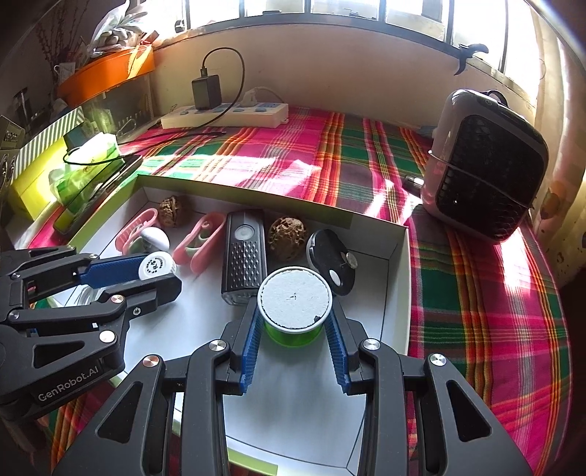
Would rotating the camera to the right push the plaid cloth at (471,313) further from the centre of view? no
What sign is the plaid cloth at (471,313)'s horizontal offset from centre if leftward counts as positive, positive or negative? negative
